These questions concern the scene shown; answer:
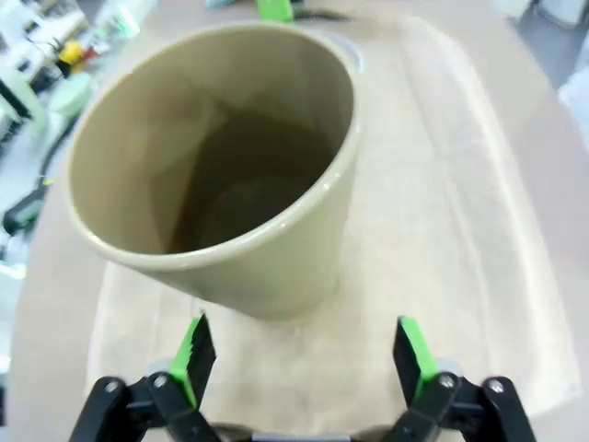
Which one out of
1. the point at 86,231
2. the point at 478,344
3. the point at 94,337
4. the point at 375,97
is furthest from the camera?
the point at 375,97

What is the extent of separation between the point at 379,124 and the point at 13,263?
588mm

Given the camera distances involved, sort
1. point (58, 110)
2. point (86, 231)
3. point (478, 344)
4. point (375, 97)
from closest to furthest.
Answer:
point (86, 231)
point (478, 344)
point (375, 97)
point (58, 110)

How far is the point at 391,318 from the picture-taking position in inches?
7.99

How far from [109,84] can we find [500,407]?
50.8 centimetres

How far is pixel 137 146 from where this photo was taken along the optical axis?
112 mm

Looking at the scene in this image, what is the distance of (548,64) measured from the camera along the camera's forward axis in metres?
1.540

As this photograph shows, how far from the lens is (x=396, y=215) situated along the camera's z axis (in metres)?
0.234

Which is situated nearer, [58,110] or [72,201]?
[72,201]

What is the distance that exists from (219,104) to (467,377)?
203 mm

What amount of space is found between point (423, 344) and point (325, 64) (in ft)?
0.330

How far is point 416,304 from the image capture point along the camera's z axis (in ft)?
0.670

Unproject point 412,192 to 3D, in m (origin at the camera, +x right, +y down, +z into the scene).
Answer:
(0.085, -0.027, 0.240)

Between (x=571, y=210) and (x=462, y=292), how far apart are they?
0.462ft

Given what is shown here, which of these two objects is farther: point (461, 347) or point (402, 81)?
point (402, 81)

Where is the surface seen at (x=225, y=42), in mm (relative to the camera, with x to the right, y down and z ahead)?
(-27, -68, 107)

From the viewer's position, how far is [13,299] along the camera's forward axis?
0.367 m

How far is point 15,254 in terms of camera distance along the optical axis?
43.7 centimetres

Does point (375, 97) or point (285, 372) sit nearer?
point (285, 372)

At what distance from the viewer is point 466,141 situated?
247mm

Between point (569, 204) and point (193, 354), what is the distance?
0.994 ft

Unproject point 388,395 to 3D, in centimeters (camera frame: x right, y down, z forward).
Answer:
(5.4, 10.0, 17.9)

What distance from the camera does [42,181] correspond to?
1.698 ft
